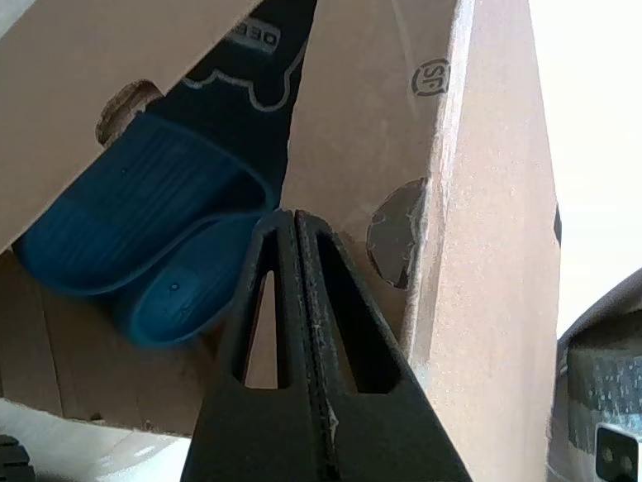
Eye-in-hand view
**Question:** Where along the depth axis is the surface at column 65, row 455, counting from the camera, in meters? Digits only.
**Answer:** 0.53

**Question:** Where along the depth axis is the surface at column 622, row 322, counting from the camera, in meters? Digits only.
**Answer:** 1.18

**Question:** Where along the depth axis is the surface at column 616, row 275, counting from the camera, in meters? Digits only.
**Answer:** 1.03

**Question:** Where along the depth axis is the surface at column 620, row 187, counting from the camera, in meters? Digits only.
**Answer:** 0.77

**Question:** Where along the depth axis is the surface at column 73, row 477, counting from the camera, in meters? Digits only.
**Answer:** 0.56

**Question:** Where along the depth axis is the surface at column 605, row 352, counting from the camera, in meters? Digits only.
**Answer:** 1.09

